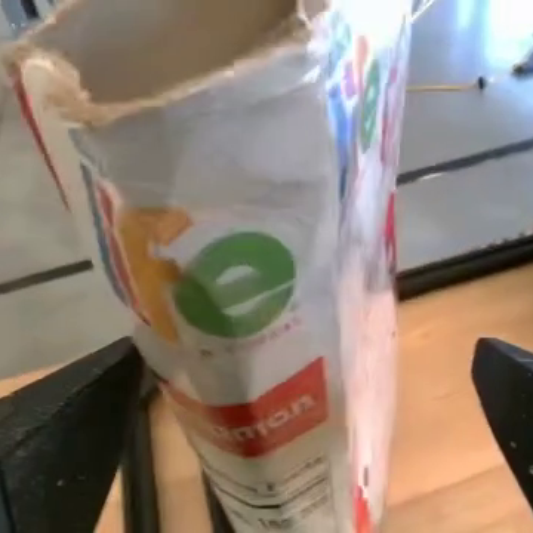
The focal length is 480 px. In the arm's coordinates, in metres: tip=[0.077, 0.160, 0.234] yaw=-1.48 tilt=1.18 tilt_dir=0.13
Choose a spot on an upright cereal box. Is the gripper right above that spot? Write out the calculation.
Upright cereal box: pixel (258, 267)
Going straight down, the gripper lands at: (306, 355)
Gap right in the picture ≈ -0.007 m
Gap up in the picture ≈ -0.008 m, ignoring height (the point only appears above the landing spot because of the viewpoint)
Picture right, in the arm's axes = (cos(yaw), sin(yaw)) = (cos(-1.48), sin(-1.48)) = (0.091, -0.996)
Picture up, in the arm's axes = (-sin(yaw), cos(yaw)) = (0.996, 0.091)
Move = gap right * picture right + gap up * picture up = -0.007 * (0.091, -0.996) + (-0.008) * (0.996, 0.091) = (-0.009, 0.006) m
Goal = tip + move = (0.077, 0.160) + (-0.009, 0.006) = (0.068, 0.166) m
Distance to move = sqrt((-0.009)^2 + 0.006^2) = 0.011 m
Lined up (within 0.02 m)? 0.011 < 0.02, so yes
